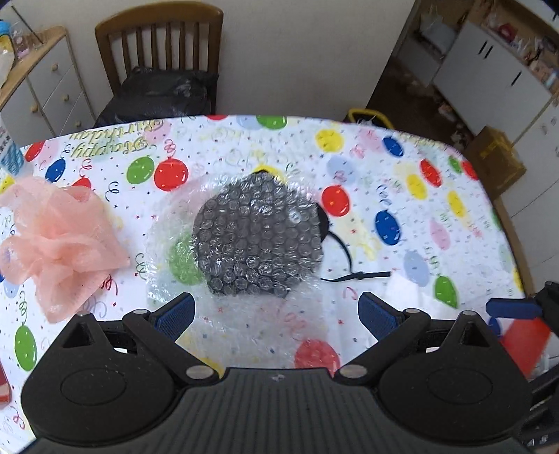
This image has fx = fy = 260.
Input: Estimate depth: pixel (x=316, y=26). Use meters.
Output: 0.712 meters
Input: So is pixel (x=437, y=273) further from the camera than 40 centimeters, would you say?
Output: nope
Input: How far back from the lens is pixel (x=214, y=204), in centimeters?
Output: 23.3 centimeters
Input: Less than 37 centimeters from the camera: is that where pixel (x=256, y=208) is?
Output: yep
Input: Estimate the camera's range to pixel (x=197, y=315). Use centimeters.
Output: 21.4 centimeters
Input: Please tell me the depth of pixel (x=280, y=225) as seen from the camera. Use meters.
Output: 0.217 meters
